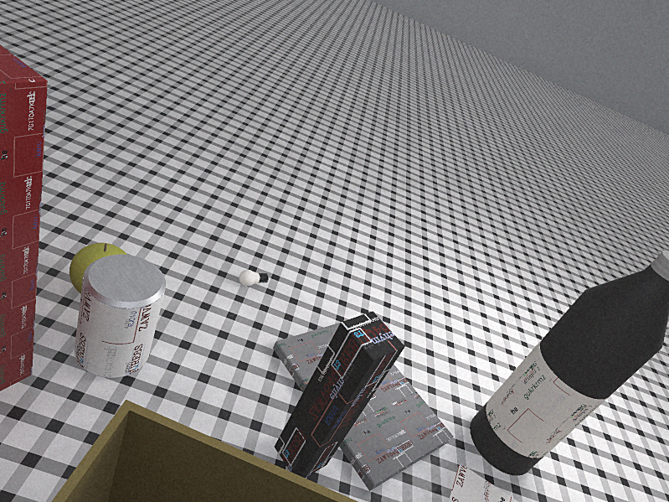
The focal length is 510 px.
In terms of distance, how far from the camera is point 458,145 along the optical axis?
60.35 inches

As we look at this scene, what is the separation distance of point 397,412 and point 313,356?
12.1 centimetres

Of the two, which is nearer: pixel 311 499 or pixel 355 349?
pixel 311 499

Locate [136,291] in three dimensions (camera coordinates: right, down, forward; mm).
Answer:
(-185, 38, 478)

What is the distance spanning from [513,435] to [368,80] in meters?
1.387

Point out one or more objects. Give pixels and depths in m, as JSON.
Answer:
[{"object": "can", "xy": [118, 315], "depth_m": 0.467}, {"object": "box", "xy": [337, 392], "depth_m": 0.442}, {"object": "bottle", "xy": [574, 368], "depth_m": 0.525}, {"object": "bulb", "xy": [252, 277], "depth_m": 0.694}]

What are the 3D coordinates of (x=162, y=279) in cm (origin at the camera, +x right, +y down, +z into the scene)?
(-16.9, 2.8, 50.3)

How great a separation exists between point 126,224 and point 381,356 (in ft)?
1.520

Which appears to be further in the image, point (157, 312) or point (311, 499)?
point (157, 312)

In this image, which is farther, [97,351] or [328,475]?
[328,475]

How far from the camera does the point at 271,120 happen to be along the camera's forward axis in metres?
1.172

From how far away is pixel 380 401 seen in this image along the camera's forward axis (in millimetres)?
614

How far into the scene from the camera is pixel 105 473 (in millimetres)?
331

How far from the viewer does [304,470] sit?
49.6cm

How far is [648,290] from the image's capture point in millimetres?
487

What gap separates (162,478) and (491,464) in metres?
0.420

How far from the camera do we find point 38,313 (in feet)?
1.805

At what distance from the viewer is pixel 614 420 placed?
776 mm
